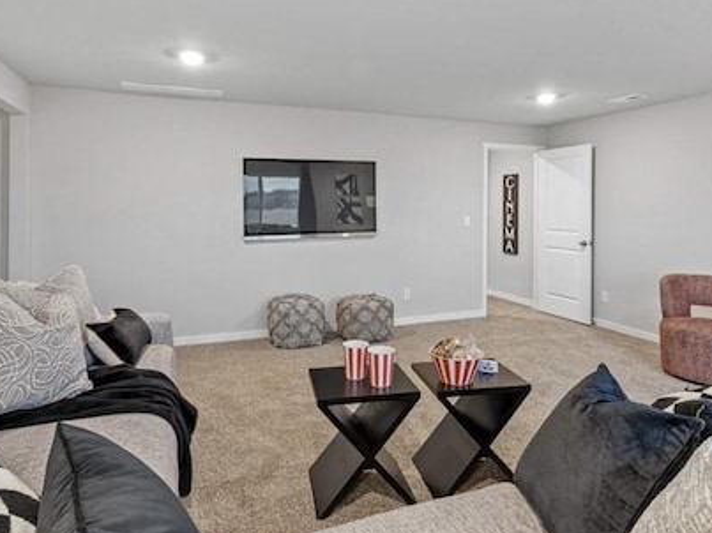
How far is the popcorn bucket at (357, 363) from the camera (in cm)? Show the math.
Opposite edges: (355, 339), (355, 381)
Physical size ≈ 18.5 cm
Size in pixels = 381 − 339 = 42 px
Focal length ≈ 530 px
Depth = focal length × physical size / size in pixels = 530 × 18.5 / 42 = 233.5 cm
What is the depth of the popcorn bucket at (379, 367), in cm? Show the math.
Opposite edges: (381, 344), (381, 389)
Physical size ≈ 19.3 cm
Size in pixels = 389 − 344 = 45 px
Depth = focal length × physical size / size in pixels = 530 × 19.3 / 45 = 227.3 cm
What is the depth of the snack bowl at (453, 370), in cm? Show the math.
Opposite edges: (432, 361), (479, 361)
Physical size ≈ 19.8 cm
Size in pixels = 479 − 432 = 47 px
Depth = focal length × physical size / size in pixels = 530 × 19.8 / 47 = 223.3 cm
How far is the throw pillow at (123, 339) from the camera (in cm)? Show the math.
Opposite edges: (88, 339), (152, 339)
Physical size ≈ 31.7 cm
Size in pixels = 152 − 88 = 64 px
Depth = focal length × physical size / size in pixels = 530 × 31.7 / 64 = 262.5 cm
